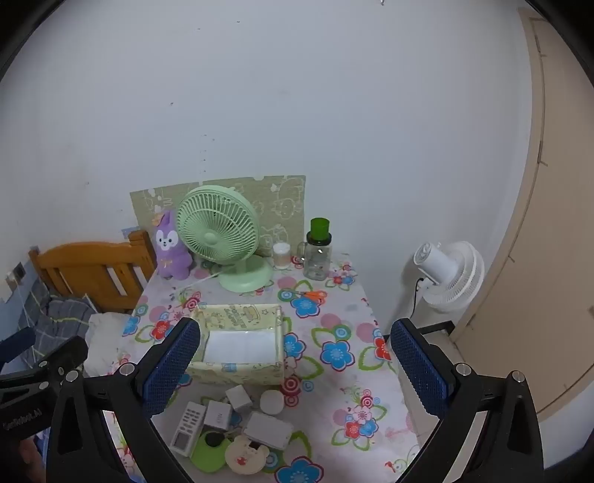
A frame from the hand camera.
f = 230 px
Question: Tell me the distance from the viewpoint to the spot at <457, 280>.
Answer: 66.0 centimeters

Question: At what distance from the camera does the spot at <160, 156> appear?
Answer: 57.0 centimeters

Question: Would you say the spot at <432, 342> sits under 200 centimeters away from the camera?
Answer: yep

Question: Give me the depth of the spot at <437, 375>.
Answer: 6.4 centimeters

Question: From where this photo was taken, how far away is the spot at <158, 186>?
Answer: 62.3 centimeters

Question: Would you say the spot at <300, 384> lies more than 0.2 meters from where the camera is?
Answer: yep

